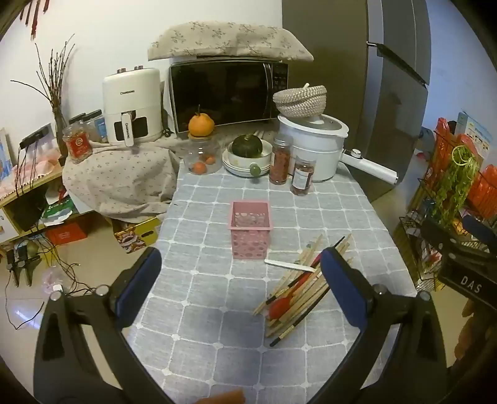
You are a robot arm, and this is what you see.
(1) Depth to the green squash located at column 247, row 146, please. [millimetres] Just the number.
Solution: 580
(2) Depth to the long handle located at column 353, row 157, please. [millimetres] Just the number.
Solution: 509
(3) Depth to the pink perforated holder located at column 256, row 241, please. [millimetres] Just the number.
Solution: 343
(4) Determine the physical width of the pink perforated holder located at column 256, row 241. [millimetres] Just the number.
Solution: 69
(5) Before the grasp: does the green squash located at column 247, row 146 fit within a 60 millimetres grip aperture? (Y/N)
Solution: N.
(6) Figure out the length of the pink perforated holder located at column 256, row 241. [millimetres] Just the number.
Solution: 118
